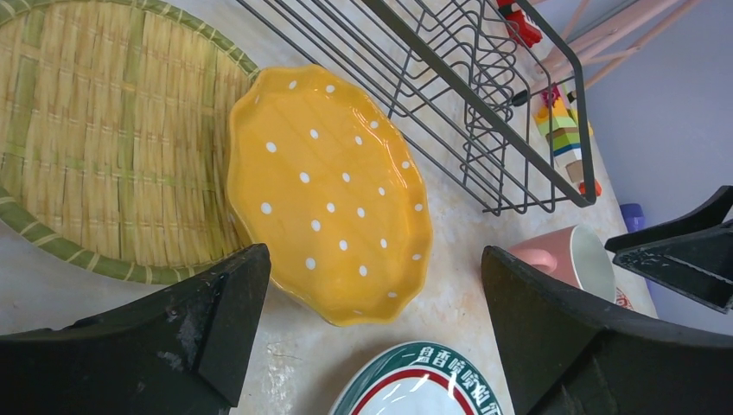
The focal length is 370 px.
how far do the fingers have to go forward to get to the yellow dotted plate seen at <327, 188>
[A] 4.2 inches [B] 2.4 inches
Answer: A
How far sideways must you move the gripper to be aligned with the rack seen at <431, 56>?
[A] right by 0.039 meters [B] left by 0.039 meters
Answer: A
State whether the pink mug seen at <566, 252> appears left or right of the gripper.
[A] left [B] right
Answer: B
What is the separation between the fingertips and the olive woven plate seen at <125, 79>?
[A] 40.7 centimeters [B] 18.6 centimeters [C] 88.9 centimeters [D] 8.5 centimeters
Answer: B
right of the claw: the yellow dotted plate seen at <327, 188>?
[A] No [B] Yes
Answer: A
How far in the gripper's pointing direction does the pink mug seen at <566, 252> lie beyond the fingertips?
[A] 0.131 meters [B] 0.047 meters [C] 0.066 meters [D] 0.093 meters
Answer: D
